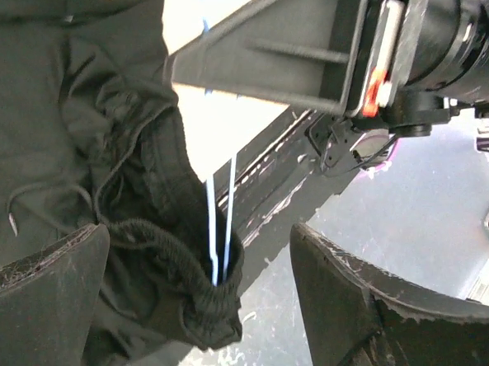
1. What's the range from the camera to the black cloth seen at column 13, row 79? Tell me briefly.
Around 33.0 cm.
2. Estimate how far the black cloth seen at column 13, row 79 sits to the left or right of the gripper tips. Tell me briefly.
It's 18.3 cm left.
